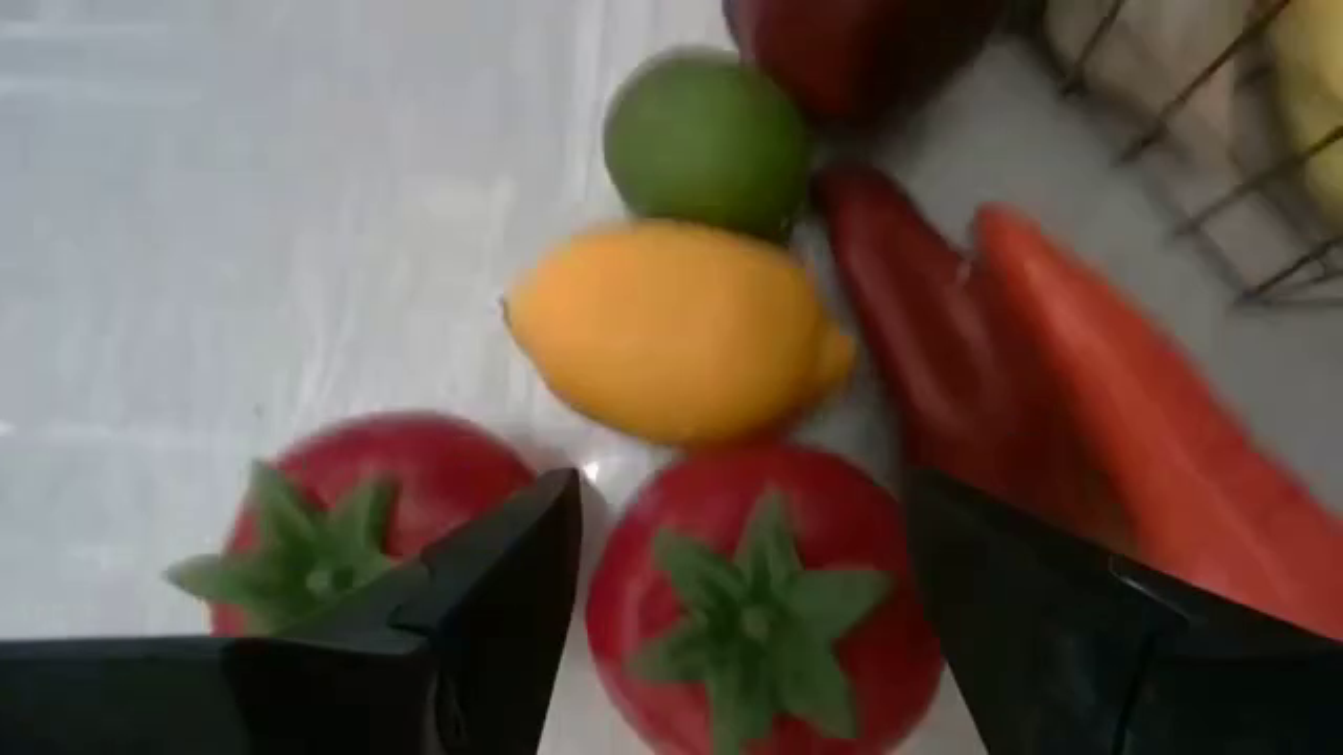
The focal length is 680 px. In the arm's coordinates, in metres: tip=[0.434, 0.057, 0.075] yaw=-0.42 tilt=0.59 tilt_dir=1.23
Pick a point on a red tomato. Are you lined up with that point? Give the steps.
Red tomato: pixel (760, 609)
Going straight down, the gripper lands at: (737, 509)
Error right in the picture ≈ 0.003 m
Error up in the picture ≈ -0.017 m
Picture right, in the arm's axes = (cos(yaw), sin(yaw)) = (cos(-0.42), sin(-0.42)) = (0.913, -0.408)
Picture up, in the arm's axes = (-sin(yaw), cos(yaw)) = (0.408, 0.913)
Move = error right × picture right + error up × picture up = 0.003 × (0.913, -0.408) + (-0.017) × (0.408, 0.913) = (-0.004, -0.017) m
Target = tip + move = (0.434, 0.057) + (-0.004, -0.017) = (0.430, 0.040) m
Distance to move = √((-0.004)² + (-0.017)²) = 0.017 m
Lined up (within 0.02 m)? 0.017 < 0.02, so yes
